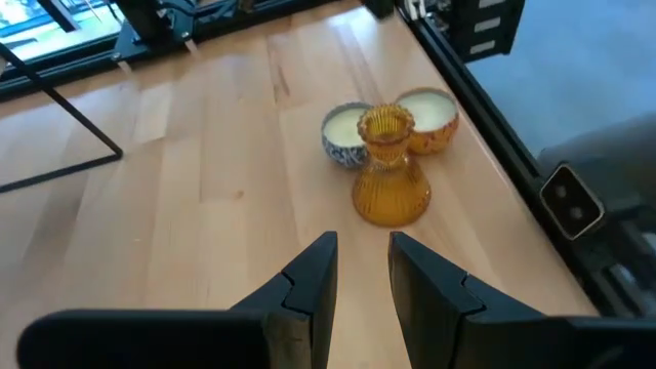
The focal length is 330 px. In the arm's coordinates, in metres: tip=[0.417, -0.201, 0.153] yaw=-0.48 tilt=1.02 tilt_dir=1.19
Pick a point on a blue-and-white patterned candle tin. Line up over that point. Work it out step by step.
Blue-and-white patterned candle tin: pixel (342, 141)
Where the gripper would land: (382, 349)
Gap right in the picture: about -0.020 m
Gap up in the picture: about 0.168 m
Picture right, in the arm's axes = (cos(yaw), sin(yaw)) = (cos(-0.48), sin(-0.48)) = (0.887, -0.462)
Picture up, in the arm's axes = (-sin(yaw), cos(yaw)) = (0.462, 0.887)
Move = gap right * picture right + gap up * picture up = -0.020 * (0.887, -0.462) + 0.168 * (0.462, 0.887) = (0.060, 0.158) m
Target = tip + move = (0.417, -0.201) + (0.060, 0.158) = (0.477, -0.043) m
Length of the move = sqrt(0.060^2 + 0.158^2) = 0.169 m
Lined up to begin with (within 0.02 m)? 0.169 >= 0.02, so no
